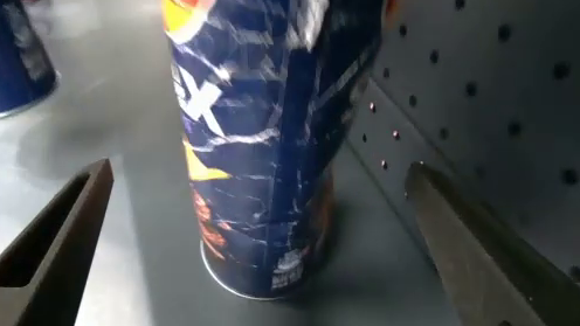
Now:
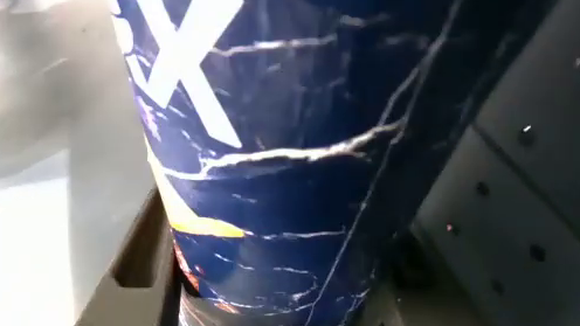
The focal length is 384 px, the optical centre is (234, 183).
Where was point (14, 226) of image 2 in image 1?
hidden
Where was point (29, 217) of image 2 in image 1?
hidden
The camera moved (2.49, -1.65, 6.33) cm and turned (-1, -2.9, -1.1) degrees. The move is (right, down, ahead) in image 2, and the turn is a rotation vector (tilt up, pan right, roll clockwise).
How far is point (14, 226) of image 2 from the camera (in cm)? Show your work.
Match in image 1: hidden, so can't triangulate
Depth by eye ≈ 19.6 cm
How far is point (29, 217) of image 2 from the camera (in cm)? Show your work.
Match in image 1: hidden, so can't triangulate
Depth by eye ≈ 19.8 cm
